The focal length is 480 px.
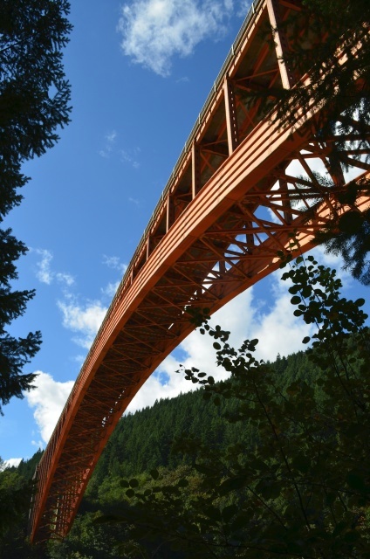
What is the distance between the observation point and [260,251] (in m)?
12.0

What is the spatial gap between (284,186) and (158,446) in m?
72.6

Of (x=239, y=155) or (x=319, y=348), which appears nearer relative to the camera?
(x=319, y=348)

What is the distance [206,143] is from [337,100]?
8.63m

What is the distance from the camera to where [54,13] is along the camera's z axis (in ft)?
29.9

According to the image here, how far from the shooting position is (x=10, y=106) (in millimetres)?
7320

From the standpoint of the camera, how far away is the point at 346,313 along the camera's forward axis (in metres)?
3.20

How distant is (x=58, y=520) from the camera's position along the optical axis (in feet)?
134

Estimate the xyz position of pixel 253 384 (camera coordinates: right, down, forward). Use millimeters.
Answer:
(448, 687, 3113)

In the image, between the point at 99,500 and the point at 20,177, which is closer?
the point at 20,177

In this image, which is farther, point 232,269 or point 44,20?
point 232,269

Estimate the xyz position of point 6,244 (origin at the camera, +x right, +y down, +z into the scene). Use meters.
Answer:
(-3.44, -0.68, 9.20)

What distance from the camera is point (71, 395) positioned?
29.6 m

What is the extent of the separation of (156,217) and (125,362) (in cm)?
1076

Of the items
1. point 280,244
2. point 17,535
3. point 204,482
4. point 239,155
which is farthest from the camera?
point 17,535

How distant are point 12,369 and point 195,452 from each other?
6507 mm

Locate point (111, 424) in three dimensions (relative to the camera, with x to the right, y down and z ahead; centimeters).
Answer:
(-458, 903, 2959)

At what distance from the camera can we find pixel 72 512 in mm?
37562

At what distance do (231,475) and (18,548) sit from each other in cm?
4736

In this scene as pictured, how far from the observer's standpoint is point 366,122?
3.11 meters

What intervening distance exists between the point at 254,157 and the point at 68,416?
2460 centimetres

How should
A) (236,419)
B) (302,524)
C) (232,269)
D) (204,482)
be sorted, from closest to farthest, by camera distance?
(302,524), (204,482), (236,419), (232,269)

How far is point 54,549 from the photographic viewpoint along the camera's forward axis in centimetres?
3891
